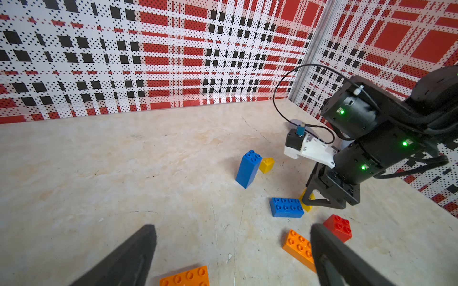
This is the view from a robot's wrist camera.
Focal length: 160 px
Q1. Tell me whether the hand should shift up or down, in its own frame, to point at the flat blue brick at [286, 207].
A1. down

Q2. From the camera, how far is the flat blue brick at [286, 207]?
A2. 332 millimetres

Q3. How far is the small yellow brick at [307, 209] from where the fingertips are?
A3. 322 millimetres

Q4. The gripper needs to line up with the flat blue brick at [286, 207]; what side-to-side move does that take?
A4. 114 millimetres to the right

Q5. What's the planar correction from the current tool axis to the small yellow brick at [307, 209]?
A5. 168 millimetres to the right, 198 millimetres down

